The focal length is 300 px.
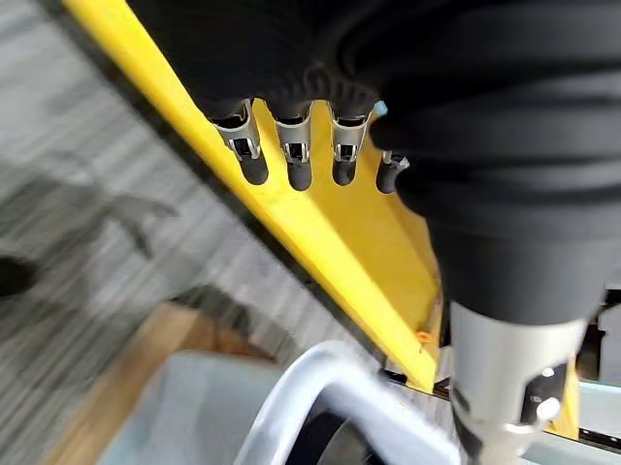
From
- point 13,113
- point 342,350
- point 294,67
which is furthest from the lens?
point 13,113

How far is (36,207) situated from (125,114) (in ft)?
0.714

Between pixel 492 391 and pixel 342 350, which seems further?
pixel 342 350

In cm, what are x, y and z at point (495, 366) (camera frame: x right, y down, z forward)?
(4.0, 2.6, 6.8)

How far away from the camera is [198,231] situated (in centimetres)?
62.8

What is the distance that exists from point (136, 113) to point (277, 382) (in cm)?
57.6

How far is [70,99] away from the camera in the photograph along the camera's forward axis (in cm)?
50.5

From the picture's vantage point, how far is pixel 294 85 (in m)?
0.075

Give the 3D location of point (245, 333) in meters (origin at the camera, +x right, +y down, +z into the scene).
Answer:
(-0.164, 0.191, 0.689)

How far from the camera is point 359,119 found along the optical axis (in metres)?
0.136

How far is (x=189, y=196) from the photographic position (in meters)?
0.620

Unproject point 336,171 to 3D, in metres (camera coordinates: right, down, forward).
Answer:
(0.011, -0.047, 0.184)

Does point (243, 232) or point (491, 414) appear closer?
point (491, 414)

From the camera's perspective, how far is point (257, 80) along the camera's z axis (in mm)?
76

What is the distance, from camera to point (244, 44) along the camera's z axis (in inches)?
2.57

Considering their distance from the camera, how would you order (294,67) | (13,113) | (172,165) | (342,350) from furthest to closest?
(172,165)
(13,113)
(342,350)
(294,67)

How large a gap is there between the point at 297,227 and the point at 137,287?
31.0 centimetres

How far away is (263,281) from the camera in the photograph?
72.6cm

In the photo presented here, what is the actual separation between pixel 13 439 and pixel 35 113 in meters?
0.497

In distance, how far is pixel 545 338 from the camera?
0.061m

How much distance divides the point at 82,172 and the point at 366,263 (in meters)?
0.556

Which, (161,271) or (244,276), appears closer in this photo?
(161,271)
